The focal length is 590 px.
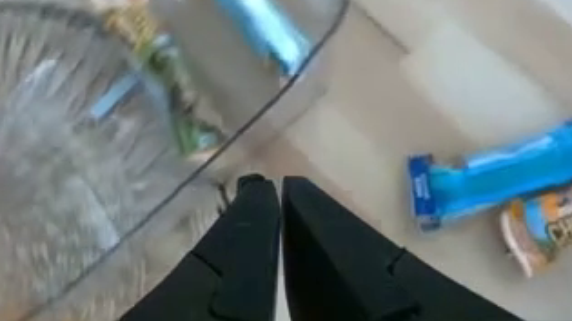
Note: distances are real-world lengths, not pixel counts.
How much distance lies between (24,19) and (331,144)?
0.234 metres

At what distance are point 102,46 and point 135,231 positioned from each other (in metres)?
0.126

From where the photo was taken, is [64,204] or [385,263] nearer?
[385,263]

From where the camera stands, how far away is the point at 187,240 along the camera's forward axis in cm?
35.9

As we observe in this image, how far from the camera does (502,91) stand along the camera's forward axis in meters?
0.347

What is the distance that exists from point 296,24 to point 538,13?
0.141 meters

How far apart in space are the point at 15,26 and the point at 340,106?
236 millimetres

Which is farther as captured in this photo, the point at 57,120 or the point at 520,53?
the point at 57,120

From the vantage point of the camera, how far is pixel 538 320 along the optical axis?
1.079 feet

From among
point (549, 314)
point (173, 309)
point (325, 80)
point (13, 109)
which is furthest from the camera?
point (13, 109)

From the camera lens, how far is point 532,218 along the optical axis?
31.8 cm

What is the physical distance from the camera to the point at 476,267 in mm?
337

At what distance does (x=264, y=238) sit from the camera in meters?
0.081

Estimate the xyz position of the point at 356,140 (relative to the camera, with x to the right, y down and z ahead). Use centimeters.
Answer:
(4.1, -1.2, 35.6)

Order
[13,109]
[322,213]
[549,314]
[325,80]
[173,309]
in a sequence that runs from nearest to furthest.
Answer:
[173,309] < [322,213] < [549,314] < [325,80] < [13,109]

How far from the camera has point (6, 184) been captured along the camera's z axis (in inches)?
15.02

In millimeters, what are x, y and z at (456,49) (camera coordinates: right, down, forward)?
(100, -66, 354)

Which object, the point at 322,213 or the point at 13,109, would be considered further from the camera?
the point at 13,109

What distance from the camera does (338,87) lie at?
362 millimetres

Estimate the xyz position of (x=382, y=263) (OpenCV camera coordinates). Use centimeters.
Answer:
(1.2, 1.2, 7.5)

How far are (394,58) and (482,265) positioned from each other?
4.97 inches

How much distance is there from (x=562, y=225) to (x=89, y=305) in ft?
0.885

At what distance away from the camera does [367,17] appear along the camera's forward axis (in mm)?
364
